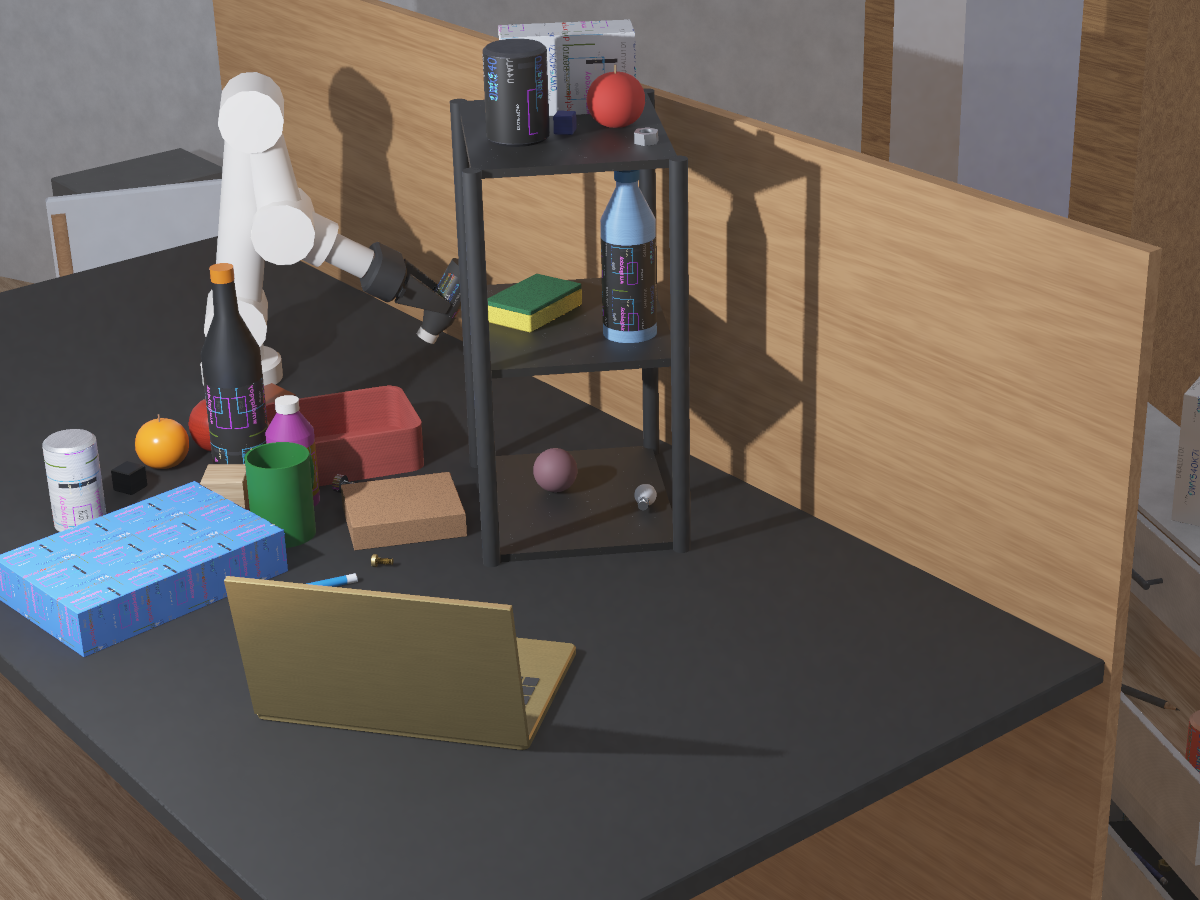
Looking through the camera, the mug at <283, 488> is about 2.64m away.
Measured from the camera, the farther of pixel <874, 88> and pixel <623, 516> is pixel <874, 88>.
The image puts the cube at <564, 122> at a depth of 2.52m.
